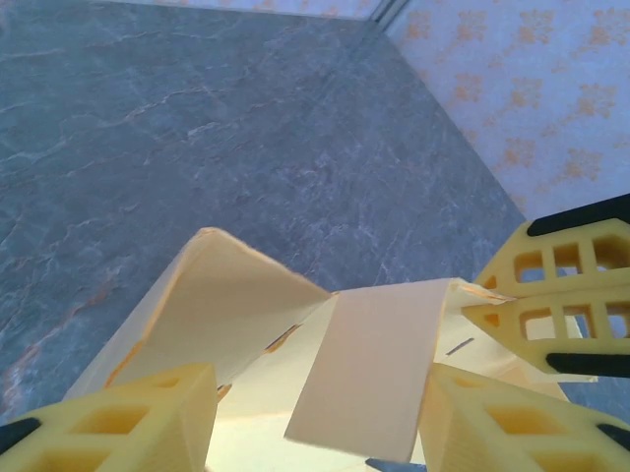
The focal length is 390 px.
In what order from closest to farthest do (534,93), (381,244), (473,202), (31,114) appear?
(31,114) < (381,244) < (473,202) < (534,93)

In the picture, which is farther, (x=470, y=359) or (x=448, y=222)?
(x=448, y=222)

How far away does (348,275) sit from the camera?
35.3cm

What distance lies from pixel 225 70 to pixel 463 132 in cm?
46.8

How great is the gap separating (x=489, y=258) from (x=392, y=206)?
0.550ft

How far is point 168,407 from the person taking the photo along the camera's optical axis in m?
0.068

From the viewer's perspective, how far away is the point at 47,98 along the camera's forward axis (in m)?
0.274

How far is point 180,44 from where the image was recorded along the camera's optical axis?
0.375m

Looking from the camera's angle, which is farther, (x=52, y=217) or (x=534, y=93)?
(x=534, y=93)

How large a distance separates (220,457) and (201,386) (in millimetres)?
143

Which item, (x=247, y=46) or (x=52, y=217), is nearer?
(x=52, y=217)

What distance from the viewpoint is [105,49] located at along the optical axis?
0.323 meters

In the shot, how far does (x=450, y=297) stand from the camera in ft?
0.371

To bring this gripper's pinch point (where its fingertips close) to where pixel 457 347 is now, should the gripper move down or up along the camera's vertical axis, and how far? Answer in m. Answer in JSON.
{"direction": "down", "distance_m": 0.023}

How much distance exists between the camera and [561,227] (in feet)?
0.406

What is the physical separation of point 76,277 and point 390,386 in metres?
0.214

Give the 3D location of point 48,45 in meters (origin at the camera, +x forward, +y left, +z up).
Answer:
(0.295, 0.201, 0.147)

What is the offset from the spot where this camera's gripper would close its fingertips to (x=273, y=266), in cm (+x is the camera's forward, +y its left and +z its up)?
(1.0, 1.1, 2.7)

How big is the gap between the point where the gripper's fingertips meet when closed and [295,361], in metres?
0.068

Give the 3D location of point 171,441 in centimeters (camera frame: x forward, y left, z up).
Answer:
(6.7, 2.4, -3.5)

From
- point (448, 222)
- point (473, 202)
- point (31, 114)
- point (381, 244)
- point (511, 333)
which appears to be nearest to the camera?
point (511, 333)

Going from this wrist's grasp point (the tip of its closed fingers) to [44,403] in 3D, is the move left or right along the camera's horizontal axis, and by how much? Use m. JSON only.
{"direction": "left", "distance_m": 0.137}

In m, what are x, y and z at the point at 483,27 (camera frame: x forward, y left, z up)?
(0.616, -0.279, 0.337)

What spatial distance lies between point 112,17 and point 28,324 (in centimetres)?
28.1

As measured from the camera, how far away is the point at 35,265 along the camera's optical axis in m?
0.223

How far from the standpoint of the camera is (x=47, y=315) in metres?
0.214

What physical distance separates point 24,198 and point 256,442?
0.661 feet
